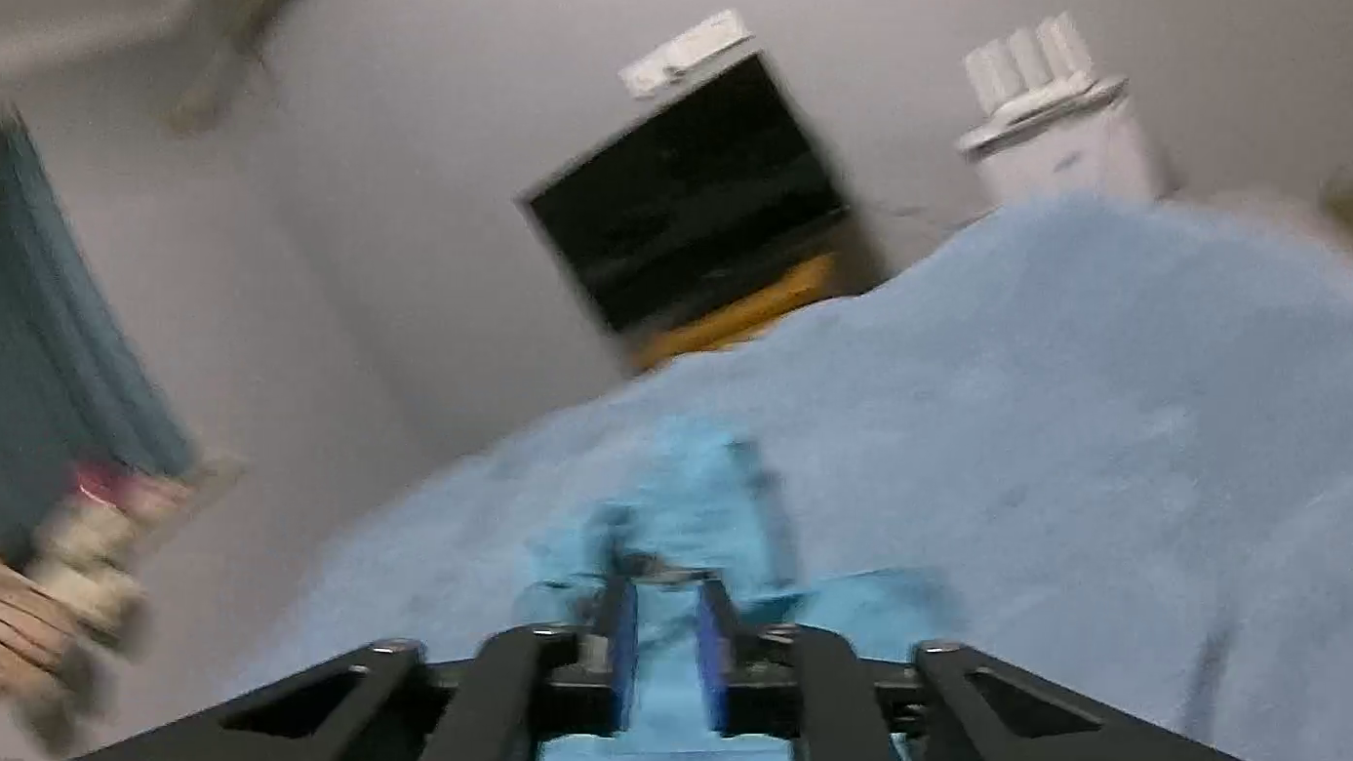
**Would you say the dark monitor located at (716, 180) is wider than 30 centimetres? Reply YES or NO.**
YES

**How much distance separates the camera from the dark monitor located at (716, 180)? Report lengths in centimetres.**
167.5 centimetres

